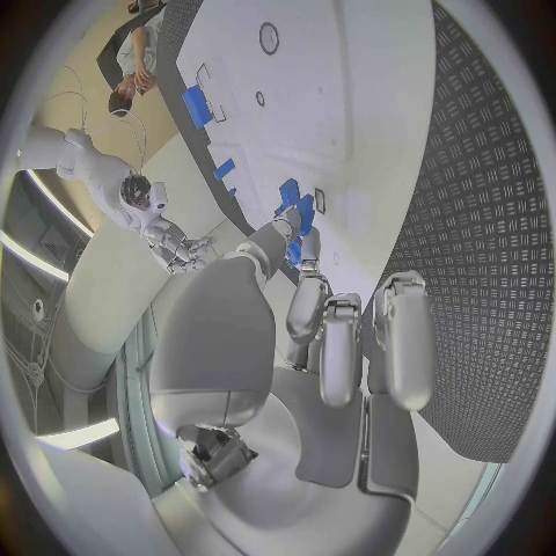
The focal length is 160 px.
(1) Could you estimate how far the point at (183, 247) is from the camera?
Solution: I'd say 0.287 metres.
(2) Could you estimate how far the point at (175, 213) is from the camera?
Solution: I'd say 1.245 metres.
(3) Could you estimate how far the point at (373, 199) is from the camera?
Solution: I'd say 0.105 metres.
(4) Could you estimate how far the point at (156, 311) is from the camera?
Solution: I'd say 1.165 metres.
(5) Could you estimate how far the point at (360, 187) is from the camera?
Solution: I'd say 0.108 metres.
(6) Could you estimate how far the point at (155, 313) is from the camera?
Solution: I'd say 1.157 metres.
